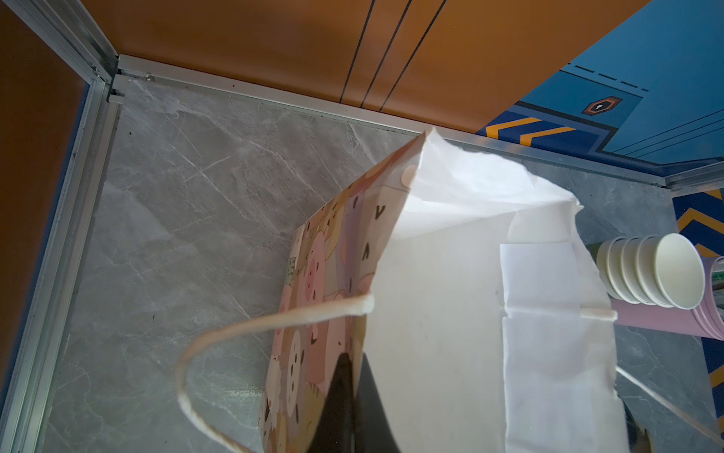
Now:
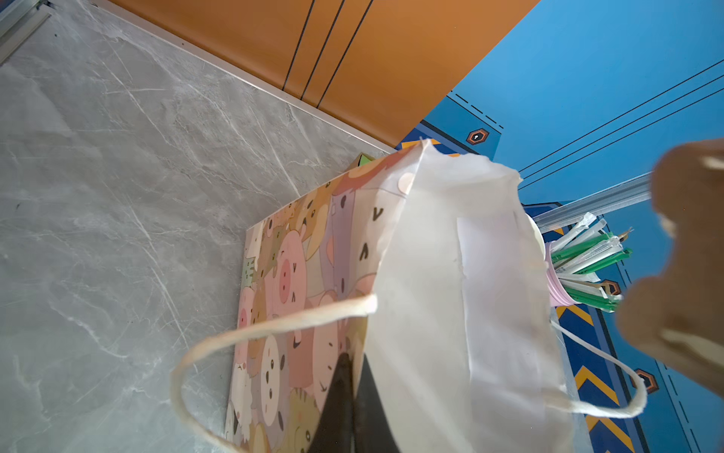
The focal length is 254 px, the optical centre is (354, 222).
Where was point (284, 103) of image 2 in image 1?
[345, 123]
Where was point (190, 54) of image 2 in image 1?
[243, 101]
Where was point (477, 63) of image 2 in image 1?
[622, 21]
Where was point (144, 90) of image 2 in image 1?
[214, 164]
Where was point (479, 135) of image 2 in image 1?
[604, 104]
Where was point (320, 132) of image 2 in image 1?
[388, 149]
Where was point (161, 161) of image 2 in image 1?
[244, 239]
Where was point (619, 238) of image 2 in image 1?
out of view
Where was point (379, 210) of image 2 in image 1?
moved
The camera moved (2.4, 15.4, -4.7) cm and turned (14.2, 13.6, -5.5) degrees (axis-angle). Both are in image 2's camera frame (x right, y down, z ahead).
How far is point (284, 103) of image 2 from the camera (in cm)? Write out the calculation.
Match in image 1: (345, 123)
Lens distortion: small, but non-square pixels can throw off triangulation
Depth ≈ 46.2 cm
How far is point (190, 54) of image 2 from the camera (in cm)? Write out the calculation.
Match in image 1: (243, 101)
Lens distortion: small, but non-square pixels can throw off triangulation
Depth ≈ 39.8 cm
